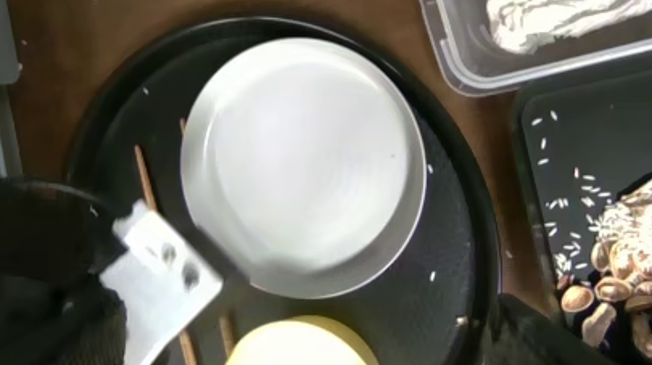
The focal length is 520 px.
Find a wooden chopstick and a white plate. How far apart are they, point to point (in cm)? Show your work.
Wooden chopstick: pixel (139, 158), depth ≈ 43.7 cm
White plate: pixel (303, 174), depth ≈ 39.0 cm
Gap across the image ≈ 13.7 cm
Depth gap = 43.7 - 39.0 = 4.7 cm
Distance = sqrt(gap across the image^2 + depth gap^2) = sqrt(13.7^2 + 4.7^2) = 14.5 cm
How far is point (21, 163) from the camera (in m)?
0.489
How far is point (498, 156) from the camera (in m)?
0.347
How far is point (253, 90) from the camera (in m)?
0.399
